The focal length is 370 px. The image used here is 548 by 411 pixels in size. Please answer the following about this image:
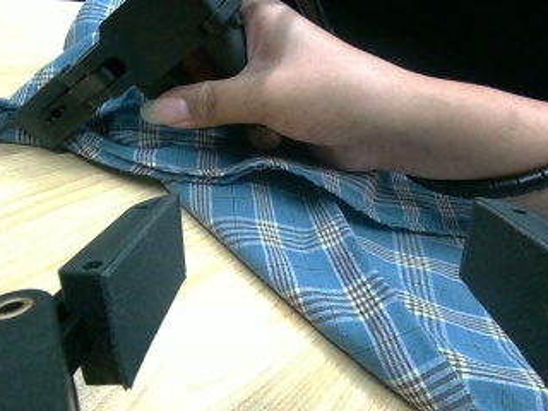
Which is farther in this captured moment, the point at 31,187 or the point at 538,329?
the point at 31,187

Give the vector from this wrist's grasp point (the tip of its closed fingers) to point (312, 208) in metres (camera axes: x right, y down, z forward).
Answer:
(0.007, -0.006, 0.094)

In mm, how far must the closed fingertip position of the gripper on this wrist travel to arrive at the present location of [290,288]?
56

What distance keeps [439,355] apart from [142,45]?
0.174m

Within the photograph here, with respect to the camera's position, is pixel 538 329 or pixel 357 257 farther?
pixel 357 257

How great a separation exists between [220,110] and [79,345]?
13.8 centimetres

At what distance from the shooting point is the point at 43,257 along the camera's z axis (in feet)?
0.502

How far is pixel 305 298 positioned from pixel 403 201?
0.339 feet

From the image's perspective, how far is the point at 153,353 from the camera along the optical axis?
0.131 meters

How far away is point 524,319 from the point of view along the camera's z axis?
0.077 m

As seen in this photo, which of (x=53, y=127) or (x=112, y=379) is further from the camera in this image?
(x=53, y=127)

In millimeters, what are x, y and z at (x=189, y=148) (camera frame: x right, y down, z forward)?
(-48, -33, 213)

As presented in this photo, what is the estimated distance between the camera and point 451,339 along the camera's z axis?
0.161 metres

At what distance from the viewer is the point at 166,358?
13.1 centimetres

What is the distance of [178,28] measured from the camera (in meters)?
0.157

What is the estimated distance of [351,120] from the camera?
17.9 cm

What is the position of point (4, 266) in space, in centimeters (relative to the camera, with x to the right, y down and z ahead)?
(-10.3, 2.3, 14.6)

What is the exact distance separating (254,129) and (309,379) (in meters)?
0.135

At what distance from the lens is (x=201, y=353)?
13.5cm

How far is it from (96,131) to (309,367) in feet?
0.559

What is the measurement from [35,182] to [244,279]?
4.59 inches

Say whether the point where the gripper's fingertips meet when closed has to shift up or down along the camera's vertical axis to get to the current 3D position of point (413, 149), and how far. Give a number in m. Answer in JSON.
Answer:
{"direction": "up", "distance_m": 0.036}

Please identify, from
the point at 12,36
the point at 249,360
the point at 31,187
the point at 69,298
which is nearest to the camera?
the point at 69,298

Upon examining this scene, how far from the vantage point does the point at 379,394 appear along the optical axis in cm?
13.7

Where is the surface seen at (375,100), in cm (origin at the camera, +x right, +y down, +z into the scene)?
(4.9, -5.0, 17.6)

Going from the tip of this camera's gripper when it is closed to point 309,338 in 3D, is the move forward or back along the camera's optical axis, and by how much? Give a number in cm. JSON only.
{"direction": "forward", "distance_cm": 3.7}

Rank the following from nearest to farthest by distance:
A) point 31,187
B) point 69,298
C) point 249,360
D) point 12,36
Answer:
point 69,298
point 249,360
point 31,187
point 12,36
